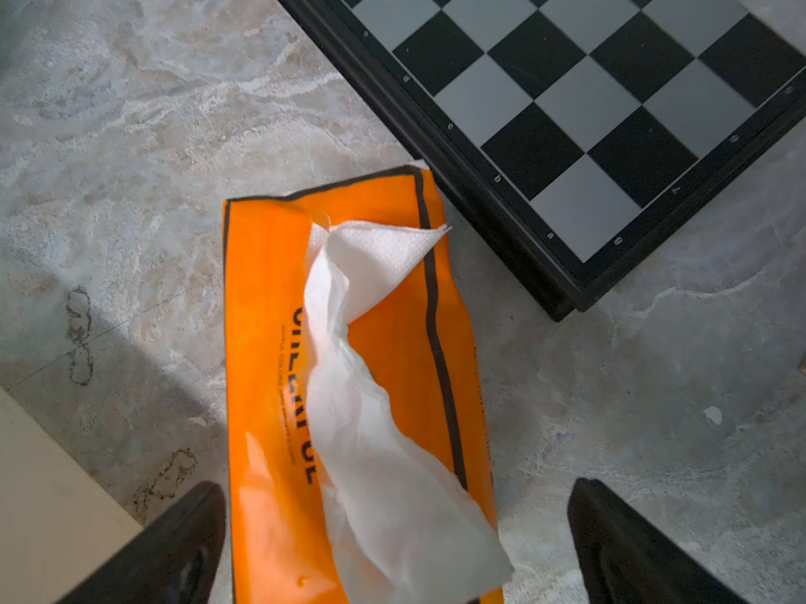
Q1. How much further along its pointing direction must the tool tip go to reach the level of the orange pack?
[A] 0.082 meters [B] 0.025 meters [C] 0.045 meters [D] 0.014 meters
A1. C

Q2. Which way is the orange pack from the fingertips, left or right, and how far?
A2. right by 0.007 meters

